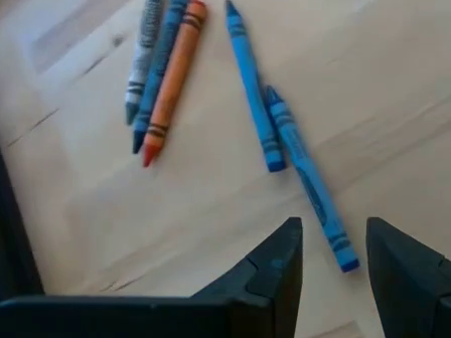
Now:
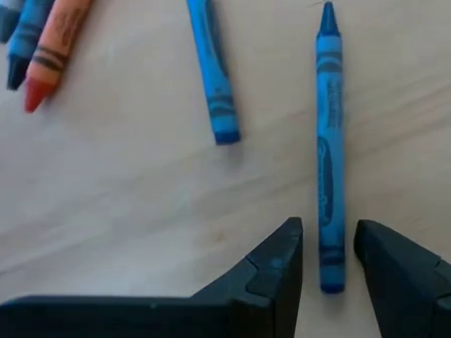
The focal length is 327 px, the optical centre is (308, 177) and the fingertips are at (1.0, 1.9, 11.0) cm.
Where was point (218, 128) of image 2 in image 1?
[270, 160]
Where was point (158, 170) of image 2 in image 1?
[230, 196]
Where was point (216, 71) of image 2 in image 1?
[266, 121]
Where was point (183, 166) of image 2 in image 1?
[248, 191]
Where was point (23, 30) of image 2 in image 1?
[141, 115]
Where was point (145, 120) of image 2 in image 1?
[220, 162]
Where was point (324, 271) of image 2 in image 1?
[338, 253]
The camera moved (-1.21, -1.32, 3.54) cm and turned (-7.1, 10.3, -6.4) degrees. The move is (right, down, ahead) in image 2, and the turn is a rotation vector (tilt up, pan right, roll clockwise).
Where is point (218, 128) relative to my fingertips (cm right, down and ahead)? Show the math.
In image 1: (270, 160)
Lens distortion: small
With the camera's turn undone = (270, 160) rotated by (7.1, -10.3, 6.4) degrees = (212, 110)
Disparity in y = 110 - 128 = -18 px
Pixels from centre = 110 - 177 = -67 px
Depth = (focal length · move down - pixels from centre · move ahead) / disparity = (327 · (-1.32) - (-67) · 3.54) / (-18) = (-431.64 - (-237.18)) / (-18) = -194.46 / (-18) = 10.8 cm
Right of the camera = (x - centre x) · depth / focal length = (218 - 308) · 10.8 / 327 = -3.0 cm
Down from the camera = (y - centre y) · depth / focal length = (128 - 177) · 10.8 / 327 = -1.6 cm
Offset = (right, down, depth) - fingertips = (-3.0, -1.6, 10.8) - (1.0, 1.9, 11.0) = (-4.0, -3.5, -0.2) cm
Between the fingers? no
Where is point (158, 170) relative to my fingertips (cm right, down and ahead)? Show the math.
In image 1: (230, 196)
Lens distortion: small
With the camera's turn undone = (230, 196) rotated by (7.1, -10.3, 6.4) degrees = (165, 142)
Disparity in y = 142 - 170 = -28 px
Pixels from centre = 142 - 177 = -35 px
Depth = (focal length · move down - pixels from centre · move ahead) / disparity = (327 · (-1.32) - (-35) · 3.54) / (-28) = (-431.64 - (-123.9)) / (-28) = -307.74 / (-28) = 11.0 cm
Right of the camera = (x - centre x) · depth / focal length = (158 - 308) · 11.0 / 327 = -5.0 cm
Down from the camera = (y - centre y) · depth / focal length = (170 - 177) · 11.0 / 327 = -0.2 cm
Offset = (right, down, depth) - fingertips = (-5.0, -0.2, 11.0) - (1.0, 1.9, 11.0) = (-6.0, -2.1, 0.0) cm
Between the fingers? no
